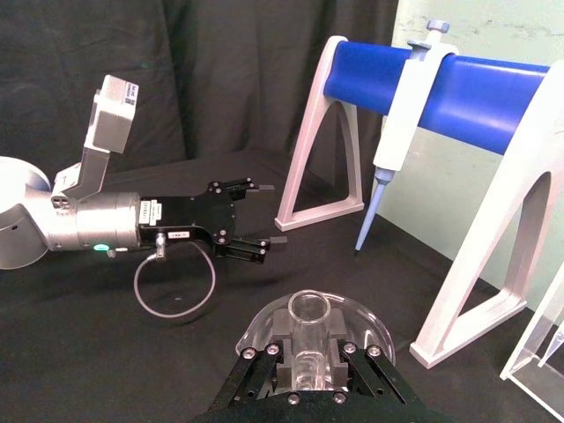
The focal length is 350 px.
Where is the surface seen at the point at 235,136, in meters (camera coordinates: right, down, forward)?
(-0.107, -0.181, 0.823)

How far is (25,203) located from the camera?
300 millimetres

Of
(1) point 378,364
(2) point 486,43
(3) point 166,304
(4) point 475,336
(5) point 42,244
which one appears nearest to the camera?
(1) point 378,364

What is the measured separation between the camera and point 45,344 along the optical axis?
35.2 centimetres

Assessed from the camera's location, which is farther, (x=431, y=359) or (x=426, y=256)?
(x=426, y=256)

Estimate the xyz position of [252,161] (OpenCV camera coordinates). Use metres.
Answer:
(-0.065, -0.115, 0.785)

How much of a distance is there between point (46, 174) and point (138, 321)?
47.3 cm

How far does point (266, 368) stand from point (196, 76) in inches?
27.60

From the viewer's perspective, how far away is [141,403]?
30.3cm

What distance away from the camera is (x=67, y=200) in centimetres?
30.2

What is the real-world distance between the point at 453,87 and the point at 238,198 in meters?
0.252

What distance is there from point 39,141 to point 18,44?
166 mm

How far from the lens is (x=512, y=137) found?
27.0cm

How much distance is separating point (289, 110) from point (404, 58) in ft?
1.635

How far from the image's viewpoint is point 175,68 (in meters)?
0.690

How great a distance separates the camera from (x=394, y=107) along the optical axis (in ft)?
1.082

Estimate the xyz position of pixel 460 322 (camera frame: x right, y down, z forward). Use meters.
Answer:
(0.194, 0.119, 0.373)

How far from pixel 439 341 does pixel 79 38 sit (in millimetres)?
700

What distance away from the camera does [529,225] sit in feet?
1.098

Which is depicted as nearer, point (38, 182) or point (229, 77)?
point (38, 182)

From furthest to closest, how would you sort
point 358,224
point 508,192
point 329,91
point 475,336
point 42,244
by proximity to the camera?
point 358,224
point 329,91
point 475,336
point 42,244
point 508,192

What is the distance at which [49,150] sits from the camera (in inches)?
26.05
